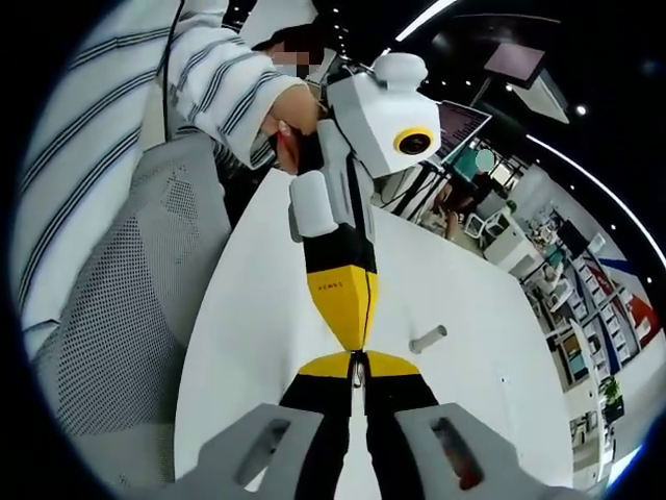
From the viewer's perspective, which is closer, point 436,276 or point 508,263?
point 436,276

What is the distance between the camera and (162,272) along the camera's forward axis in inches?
7.41

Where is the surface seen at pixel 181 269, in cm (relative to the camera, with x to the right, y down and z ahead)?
(-20.9, 1.8, 22.1)

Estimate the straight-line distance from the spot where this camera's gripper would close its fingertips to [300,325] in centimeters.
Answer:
15.9

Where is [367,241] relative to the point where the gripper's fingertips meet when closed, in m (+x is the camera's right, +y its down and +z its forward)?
(0.009, -0.071, 0.018)

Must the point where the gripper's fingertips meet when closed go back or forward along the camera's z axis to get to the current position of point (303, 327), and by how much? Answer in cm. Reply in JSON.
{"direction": "forward", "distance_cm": 14.2}

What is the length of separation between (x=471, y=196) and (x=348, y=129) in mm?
2231

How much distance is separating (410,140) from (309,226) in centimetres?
8.8

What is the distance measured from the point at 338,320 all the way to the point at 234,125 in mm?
160

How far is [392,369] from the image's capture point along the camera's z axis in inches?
3.53

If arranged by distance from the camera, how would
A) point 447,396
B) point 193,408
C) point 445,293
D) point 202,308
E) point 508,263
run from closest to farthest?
point 193,408 → point 202,308 → point 447,396 → point 445,293 → point 508,263

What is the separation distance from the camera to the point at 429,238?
2.063 ft

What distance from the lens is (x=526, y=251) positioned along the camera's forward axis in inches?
105.11

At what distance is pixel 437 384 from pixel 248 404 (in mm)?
277

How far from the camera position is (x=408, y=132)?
12.0 cm

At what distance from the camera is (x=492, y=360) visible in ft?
1.26

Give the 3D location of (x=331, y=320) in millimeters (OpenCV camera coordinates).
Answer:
(-8, 33, 109)

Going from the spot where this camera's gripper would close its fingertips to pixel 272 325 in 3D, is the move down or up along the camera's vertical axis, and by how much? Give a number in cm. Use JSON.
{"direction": "down", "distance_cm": 2.4}

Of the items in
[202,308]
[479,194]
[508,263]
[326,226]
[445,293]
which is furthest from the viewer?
[508,263]

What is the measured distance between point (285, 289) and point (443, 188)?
2206 mm

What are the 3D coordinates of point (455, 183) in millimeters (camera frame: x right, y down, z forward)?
(1106, -730, 1998)

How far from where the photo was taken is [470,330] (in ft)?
1.38

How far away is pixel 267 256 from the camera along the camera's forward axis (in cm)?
31.9

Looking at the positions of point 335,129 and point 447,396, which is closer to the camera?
point 335,129

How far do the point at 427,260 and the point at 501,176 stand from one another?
5.68 meters

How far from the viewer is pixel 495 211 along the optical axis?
2113 millimetres

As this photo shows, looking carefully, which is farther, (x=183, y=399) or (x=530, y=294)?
(x=530, y=294)
